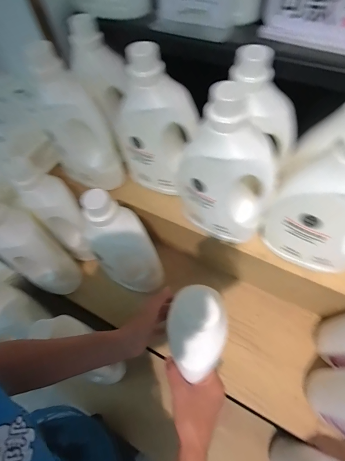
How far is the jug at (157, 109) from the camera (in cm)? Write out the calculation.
Opposite edges: (159, 46), (140, 185)
Actual span ≈ 29.1 cm
Span in the image = √((159 − 140)² + (185 − 46)²) = 140 px
Focal length ≈ 270 px
Depth = focal length × actual span ÷ span in the image = 270 × 29.1 ÷ 140 = 56.1 cm
